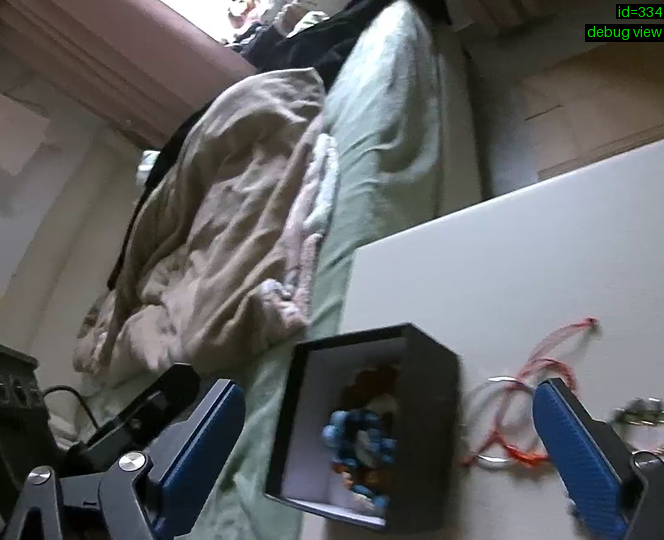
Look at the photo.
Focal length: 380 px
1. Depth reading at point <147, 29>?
About 139.1 cm.
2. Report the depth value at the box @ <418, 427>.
About 18.1 cm.
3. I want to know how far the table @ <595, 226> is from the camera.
About 19.2 cm.
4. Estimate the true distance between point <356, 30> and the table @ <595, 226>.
About 96.1 cm.
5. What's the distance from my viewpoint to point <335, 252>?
About 42.2 cm.
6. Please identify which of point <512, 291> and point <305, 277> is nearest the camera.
Point <512, 291>.
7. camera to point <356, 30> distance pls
About 89.9 cm.
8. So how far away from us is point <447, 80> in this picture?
About 84.9 cm.
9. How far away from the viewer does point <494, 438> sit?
About 18.3 cm.
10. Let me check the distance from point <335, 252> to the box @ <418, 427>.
About 26.4 cm.
